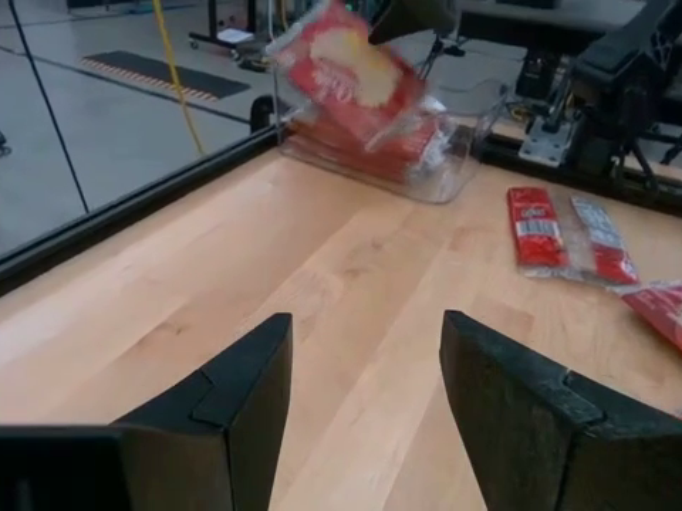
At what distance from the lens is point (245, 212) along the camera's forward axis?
45.3cm

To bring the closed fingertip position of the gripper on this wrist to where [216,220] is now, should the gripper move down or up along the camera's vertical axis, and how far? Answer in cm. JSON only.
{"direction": "up", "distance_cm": 5.3}

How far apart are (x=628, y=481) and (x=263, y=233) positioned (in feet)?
1.295

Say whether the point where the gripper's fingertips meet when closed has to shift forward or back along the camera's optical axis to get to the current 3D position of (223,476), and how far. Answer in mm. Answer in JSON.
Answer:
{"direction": "back", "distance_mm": 51}

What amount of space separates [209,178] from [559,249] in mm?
358

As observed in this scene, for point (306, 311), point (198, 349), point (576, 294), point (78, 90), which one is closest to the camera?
point (198, 349)

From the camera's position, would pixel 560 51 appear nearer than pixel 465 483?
No

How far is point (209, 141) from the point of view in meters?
2.709

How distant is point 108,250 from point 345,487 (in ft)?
0.901

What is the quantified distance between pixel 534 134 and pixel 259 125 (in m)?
0.388

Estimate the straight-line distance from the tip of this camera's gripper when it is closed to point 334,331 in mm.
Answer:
225

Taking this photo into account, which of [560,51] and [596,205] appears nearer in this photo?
[596,205]

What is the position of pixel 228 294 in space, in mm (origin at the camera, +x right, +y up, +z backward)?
(-88, -30, -353)

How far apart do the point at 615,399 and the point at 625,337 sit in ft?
1.143

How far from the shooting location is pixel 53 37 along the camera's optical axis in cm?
423.6

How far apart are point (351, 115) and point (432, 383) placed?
32.2cm

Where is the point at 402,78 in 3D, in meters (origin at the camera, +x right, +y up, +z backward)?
(0.067, 0.193, -0.506)

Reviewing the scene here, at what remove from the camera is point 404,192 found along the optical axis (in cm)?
51.2

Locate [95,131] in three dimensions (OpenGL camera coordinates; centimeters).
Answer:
(-145.2, 73.5, -267.0)

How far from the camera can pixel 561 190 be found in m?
0.566

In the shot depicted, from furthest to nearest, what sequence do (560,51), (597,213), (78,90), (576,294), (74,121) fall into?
(78,90), (74,121), (560,51), (597,213), (576,294)

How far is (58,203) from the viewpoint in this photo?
1.996 m

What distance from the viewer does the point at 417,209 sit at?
19.38 inches

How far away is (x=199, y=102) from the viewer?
319.7 cm

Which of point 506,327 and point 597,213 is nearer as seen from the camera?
point 506,327

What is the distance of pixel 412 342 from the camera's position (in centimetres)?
33.1

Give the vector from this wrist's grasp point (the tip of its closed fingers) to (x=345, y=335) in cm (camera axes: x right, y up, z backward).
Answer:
(-0.3, -3.7, -22.1)
